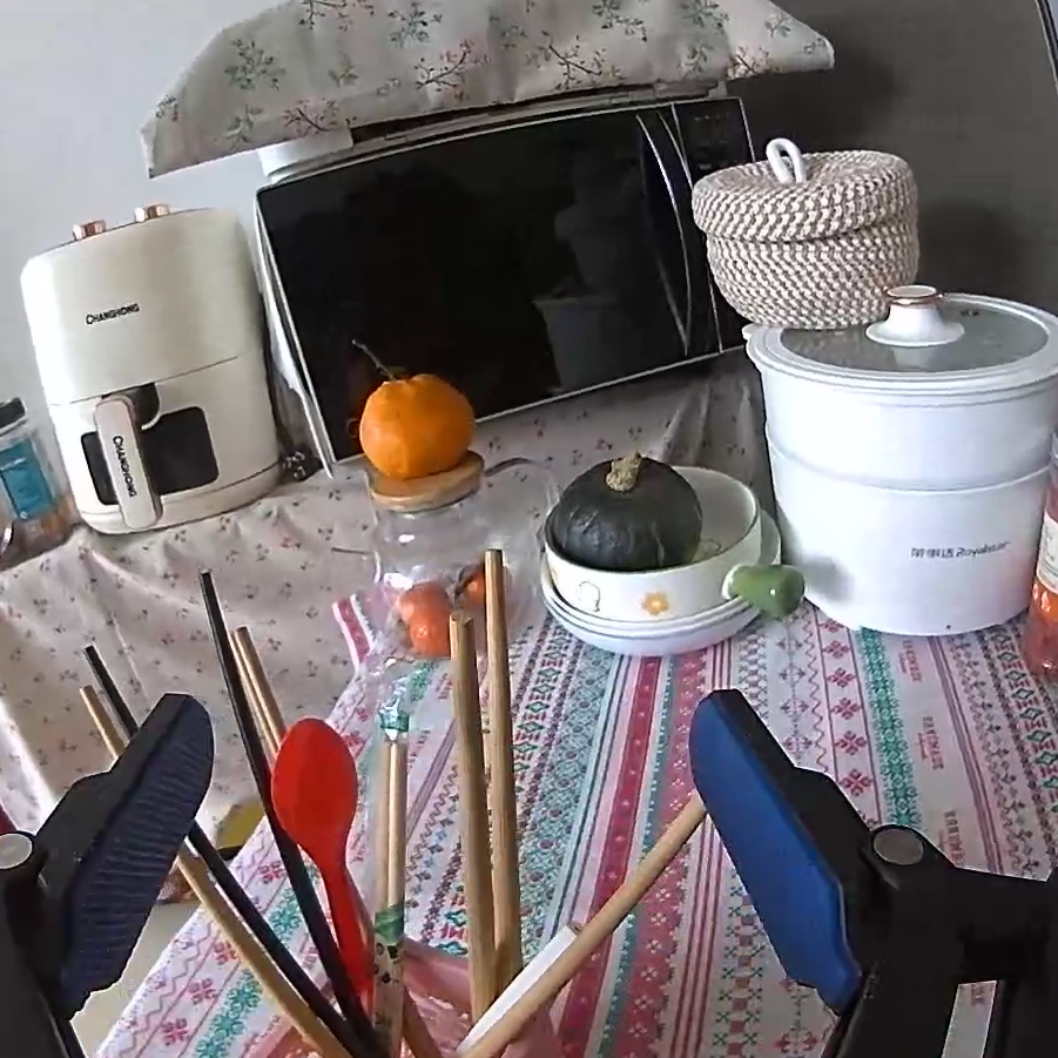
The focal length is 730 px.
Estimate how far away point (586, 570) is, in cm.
45.9
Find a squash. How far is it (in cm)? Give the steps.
Location: (622, 517)
Edge pixels: (552, 512), (701, 512)
Apparent span = 701 - 552 = 149 px
Physical span ≈ 10.0 cm
Depth = focal length · physical span / apparent span = 730 · 10.0 / 149 = 49.0 cm
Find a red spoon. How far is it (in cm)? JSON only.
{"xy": [316, 777], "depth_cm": 20.0}
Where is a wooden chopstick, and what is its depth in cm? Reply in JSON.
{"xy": [511, 915], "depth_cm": 17.6}
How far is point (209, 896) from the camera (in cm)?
18.5
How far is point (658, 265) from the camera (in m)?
0.614
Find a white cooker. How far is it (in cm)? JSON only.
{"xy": [909, 428], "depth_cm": 33.3}
